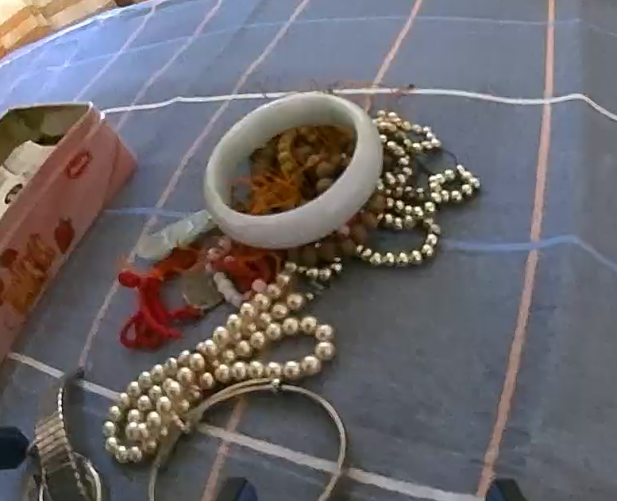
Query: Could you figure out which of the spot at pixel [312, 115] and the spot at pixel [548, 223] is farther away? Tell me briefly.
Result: The spot at pixel [312, 115].
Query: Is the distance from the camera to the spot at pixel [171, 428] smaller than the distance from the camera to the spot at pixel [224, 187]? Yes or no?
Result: yes
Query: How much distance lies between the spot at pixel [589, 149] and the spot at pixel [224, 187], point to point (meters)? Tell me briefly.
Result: 0.16 m
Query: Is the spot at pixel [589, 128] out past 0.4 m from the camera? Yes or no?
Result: no
